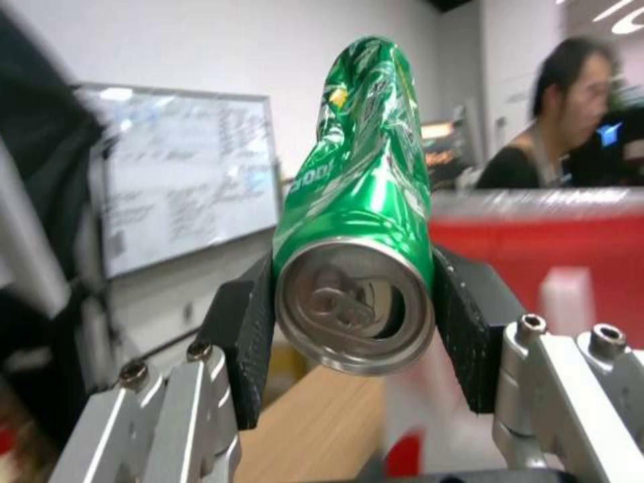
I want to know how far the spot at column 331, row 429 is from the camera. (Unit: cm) Around 57.6 cm.
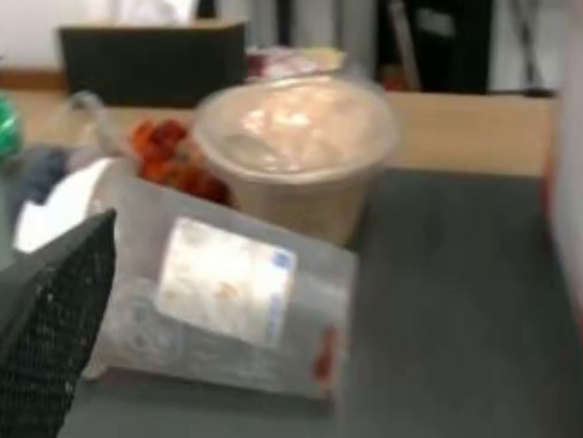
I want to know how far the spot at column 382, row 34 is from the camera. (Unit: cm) Around 278.9 cm.
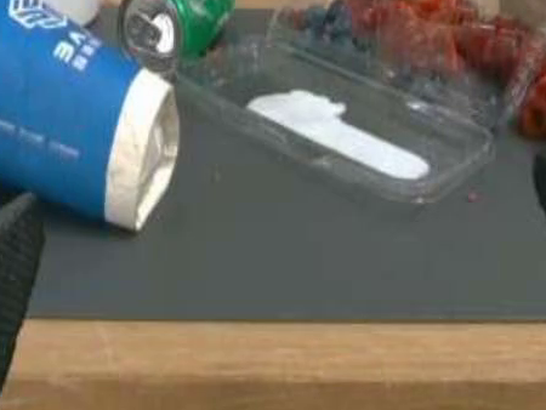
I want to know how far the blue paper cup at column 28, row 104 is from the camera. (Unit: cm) Around 25.5 cm.
